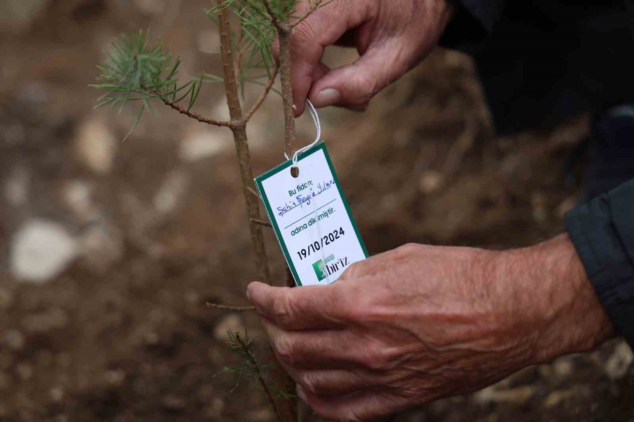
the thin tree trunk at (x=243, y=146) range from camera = 43.8 centimeters
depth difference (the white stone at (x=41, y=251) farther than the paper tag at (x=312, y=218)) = 33.0 centimeters
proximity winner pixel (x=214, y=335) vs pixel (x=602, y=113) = pixel (x=214, y=335)
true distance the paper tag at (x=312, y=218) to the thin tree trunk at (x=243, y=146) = 5.0 centimeters
